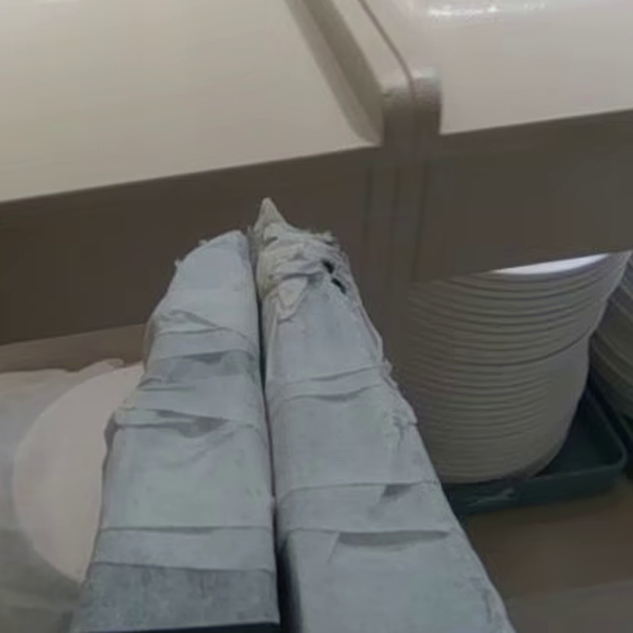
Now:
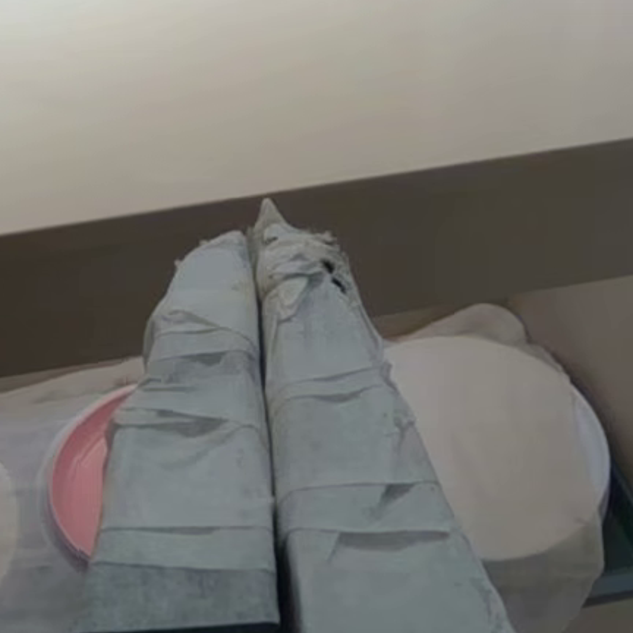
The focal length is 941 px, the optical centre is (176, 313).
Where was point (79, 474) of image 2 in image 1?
out of view
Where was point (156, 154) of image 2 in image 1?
out of view
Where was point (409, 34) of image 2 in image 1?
out of view
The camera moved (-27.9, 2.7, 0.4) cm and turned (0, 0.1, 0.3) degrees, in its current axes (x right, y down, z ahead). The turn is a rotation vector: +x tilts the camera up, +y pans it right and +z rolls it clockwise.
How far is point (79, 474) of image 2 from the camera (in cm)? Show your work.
Match in image 1: out of view, so can't triangulate
Depth ~ 81.1 cm
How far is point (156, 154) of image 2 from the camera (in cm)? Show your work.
Match in image 1: out of view, so can't triangulate
Depth ~ 45.4 cm
